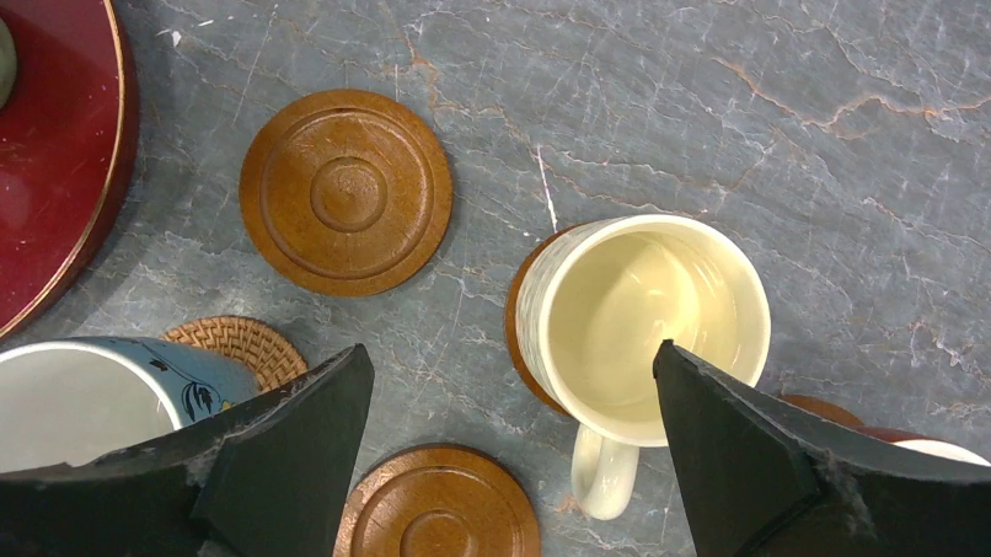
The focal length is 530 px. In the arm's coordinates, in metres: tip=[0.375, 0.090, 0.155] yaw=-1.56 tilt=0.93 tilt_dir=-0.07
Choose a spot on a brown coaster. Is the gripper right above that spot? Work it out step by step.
Brown coaster: at (439, 528)
Spot straight below the gripper: (489, 338)
Error right in the picture ≈ -0.027 m
Error up in the picture ≈ -0.101 m
Picture right, in the arm's axes = (cos(yaw), sin(yaw)) = (cos(-1.56), sin(-1.56)) = (0.011, -1.000)
Picture up, in the arm's axes = (-sin(yaw), cos(yaw)) = (1.000, 0.011)
Move = error right * picture right + error up * picture up = -0.027 * (0.011, -1.000) + (-0.101) * (1.000, 0.011) = (-0.101, 0.026) m
New position = tip + move = (0.375, 0.090) + (-0.101, 0.026) = (0.274, 0.116) m
Length of the move = sqrt((-0.101)^2 + 0.026^2) = 0.104 m
Lined up (within 0.02 m)? 0.104 >= 0.02, so no
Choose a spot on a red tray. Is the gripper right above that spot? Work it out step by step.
Red tray: at (70, 111)
Spot straight below the gripper: (489, 338)
Error right in the picture ≈ -0.217 m
Error up in the picture ≈ 0.119 m
Picture right, in the arm's axes = (cos(yaw), sin(yaw)) = (cos(-1.56), sin(-1.56)) = (0.011, -1.000)
Picture up, in the arm's axes = (-sin(yaw), cos(yaw)) = (1.000, 0.011)
Move = error right * picture right + error up * picture up = -0.217 * (0.011, -1.000) + 0.119 * (1.000, 0.011) = (0.117, 0.218) m
New position = tip + move = (0.375, 0.090) + (0.117, 0.218) = (0.492, 0.308) m
Length of the move = sqrt(0.117^2 + 0.218^2) = 0.247 m
Lined up (within 0.02 m)? 0.247 >= 0.02, so no
